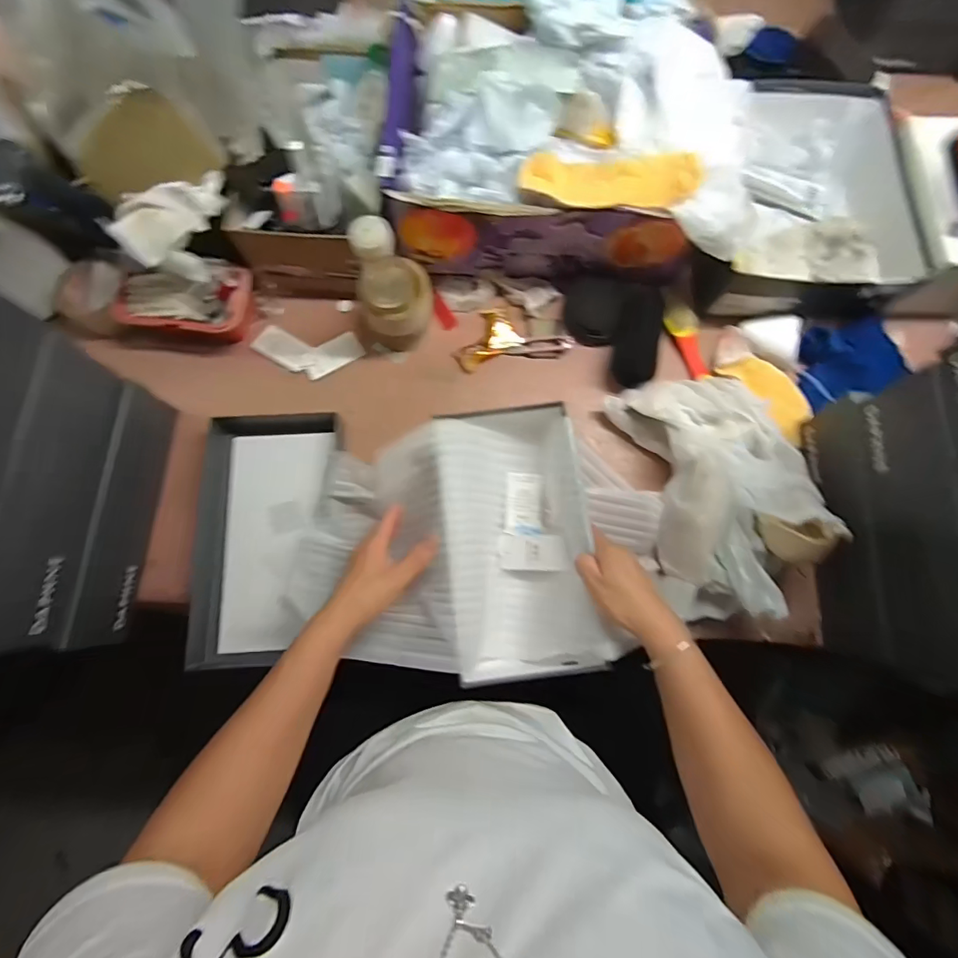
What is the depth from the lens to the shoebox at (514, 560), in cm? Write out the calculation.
Edges: (512, 409), (548, 675)
Physical size across the line of sight ~ 30.7 cm
Apparent size = sqrt((548 - 512)**2 + (675 - 409)**2) = 268 px
Focal length ~ 470 px
Depth = focal length * physical size / apparent size = 470 * 30.7 / 268 = 53.8 cm
